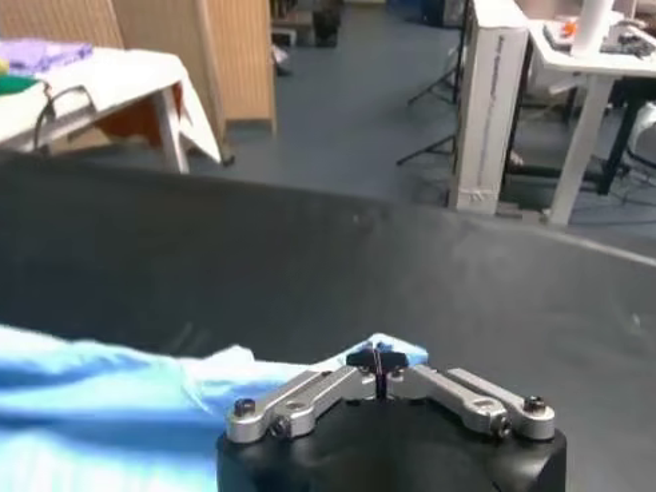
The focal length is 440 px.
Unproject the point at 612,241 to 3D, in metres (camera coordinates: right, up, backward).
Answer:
(0.307, 0.005, -0.454)

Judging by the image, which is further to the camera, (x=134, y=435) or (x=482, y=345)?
(x=482, y=345)

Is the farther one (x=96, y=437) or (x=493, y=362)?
(x=493, y=362)

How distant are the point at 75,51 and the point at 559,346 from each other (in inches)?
49.88

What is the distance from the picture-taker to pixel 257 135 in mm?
2771

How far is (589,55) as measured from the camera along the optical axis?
1.055 metres

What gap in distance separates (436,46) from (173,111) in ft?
13.699

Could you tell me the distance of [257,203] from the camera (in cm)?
53.6

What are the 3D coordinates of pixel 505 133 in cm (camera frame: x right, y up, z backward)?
(46.1, 29.2, -111.5)

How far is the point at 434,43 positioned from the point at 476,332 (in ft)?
16.658

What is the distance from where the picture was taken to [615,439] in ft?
0.922

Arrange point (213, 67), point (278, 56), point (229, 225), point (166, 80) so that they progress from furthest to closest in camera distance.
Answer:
point (278, 56) → point (213, 67) → point (166, 80) → point (229, 225)

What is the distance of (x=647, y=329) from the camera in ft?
1.167

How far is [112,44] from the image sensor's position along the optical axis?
223.1cm

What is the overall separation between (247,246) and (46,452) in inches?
9.61

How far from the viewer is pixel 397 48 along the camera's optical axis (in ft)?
15.010

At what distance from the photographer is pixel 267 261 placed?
44.8cm

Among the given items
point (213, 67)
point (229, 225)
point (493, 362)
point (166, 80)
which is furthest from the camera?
point (213, 67)

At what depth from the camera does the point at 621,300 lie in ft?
1.260

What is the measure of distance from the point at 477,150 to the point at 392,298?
885 millimetres

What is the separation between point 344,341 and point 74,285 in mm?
265

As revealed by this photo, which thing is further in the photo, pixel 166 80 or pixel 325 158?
pixel 325 158

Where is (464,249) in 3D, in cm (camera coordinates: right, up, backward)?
(14.3, -0.3, -45.2)
